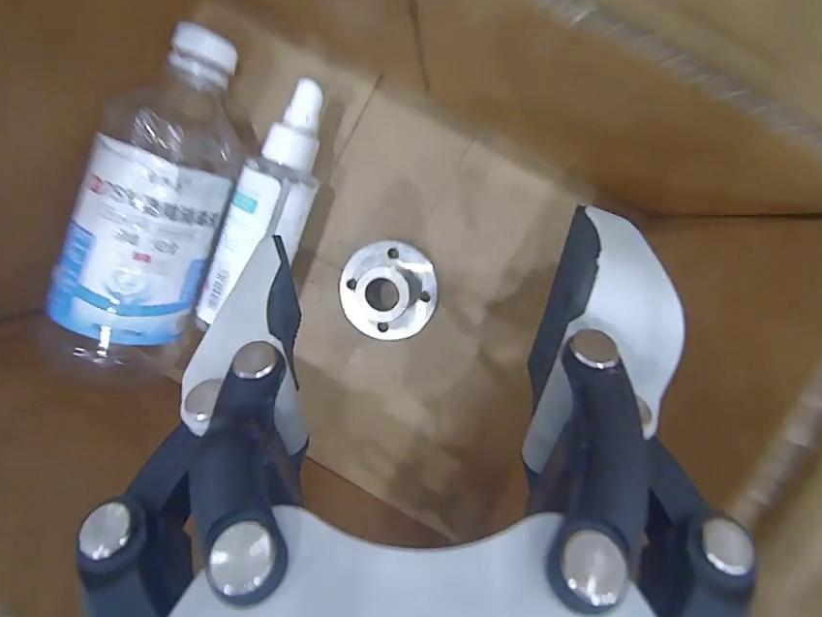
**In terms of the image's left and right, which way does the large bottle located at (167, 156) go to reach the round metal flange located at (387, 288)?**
right

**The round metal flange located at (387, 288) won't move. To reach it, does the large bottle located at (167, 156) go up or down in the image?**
down

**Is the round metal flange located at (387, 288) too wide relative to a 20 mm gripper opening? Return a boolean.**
True

